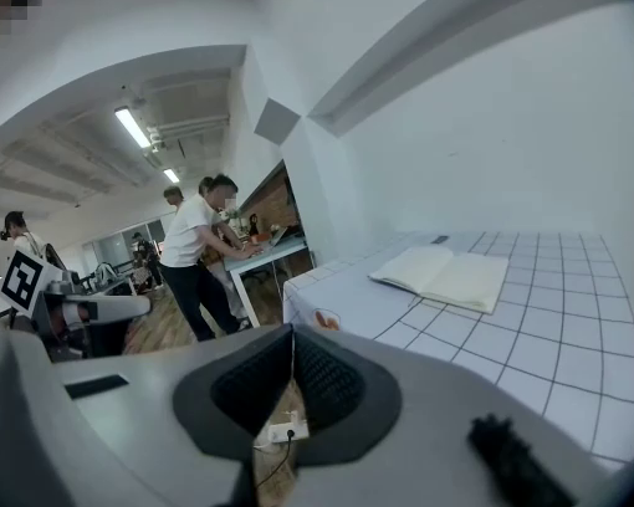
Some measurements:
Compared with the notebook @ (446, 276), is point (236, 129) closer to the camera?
no

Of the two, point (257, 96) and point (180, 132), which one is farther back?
point (180, 132)

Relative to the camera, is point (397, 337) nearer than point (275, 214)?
yes

